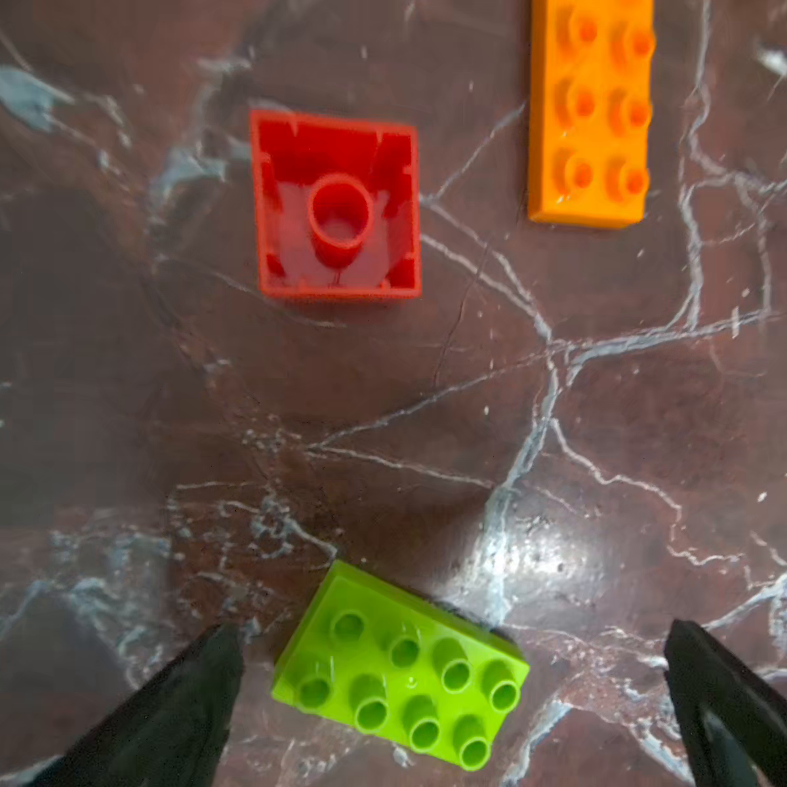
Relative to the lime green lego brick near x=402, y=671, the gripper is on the right.
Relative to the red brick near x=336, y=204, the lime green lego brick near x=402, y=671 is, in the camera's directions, 12 mm to the right, 104 mm down and 16 mm forward.
